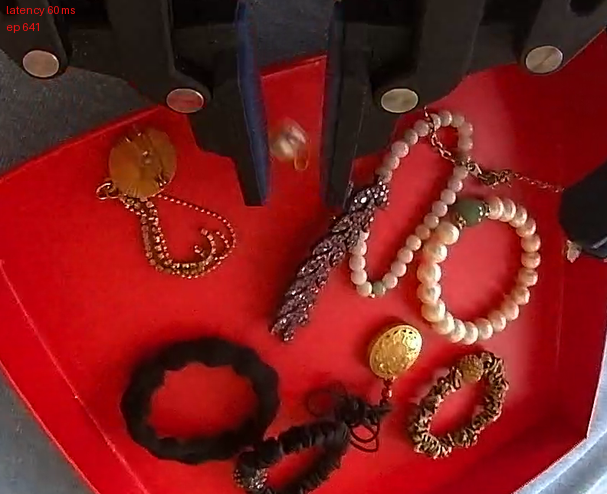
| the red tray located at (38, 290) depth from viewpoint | 130 millimeters |
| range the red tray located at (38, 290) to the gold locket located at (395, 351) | 137 millimeters |
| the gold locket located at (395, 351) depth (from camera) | 187 millimeters |
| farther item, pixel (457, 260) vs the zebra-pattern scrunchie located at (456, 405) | The zebra-pattern scrunchie located at (456, 405) |
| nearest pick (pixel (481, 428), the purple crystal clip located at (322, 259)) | The purple crystal clip located at (322, 259) |
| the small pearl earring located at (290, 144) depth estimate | 145 millimeters |
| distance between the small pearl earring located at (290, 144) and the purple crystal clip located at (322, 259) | 39 millimeters |
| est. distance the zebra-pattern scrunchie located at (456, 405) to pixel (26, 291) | 199 millimeters |
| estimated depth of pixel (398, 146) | 160 millimeters |
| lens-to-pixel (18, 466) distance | 145 millimeters |
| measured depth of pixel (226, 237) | 151 millimeters |
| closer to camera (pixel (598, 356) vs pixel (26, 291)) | Pixel (26, 291) |
